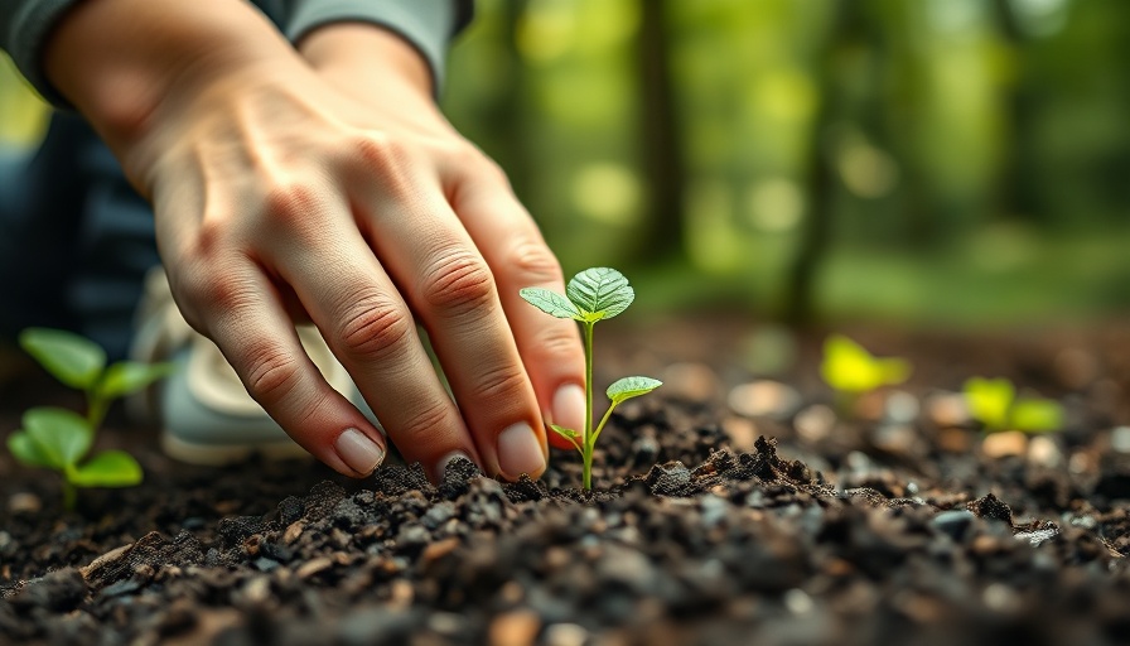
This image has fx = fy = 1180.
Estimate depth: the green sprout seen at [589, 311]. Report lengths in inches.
10.6 in.
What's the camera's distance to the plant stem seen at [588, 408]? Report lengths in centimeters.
Estimated at 27.8 cm.
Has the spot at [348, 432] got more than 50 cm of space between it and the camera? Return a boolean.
False
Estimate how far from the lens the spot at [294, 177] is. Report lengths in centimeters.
The camera is 28.1 cm from the spot at [294, 177].
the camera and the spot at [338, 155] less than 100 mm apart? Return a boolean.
False
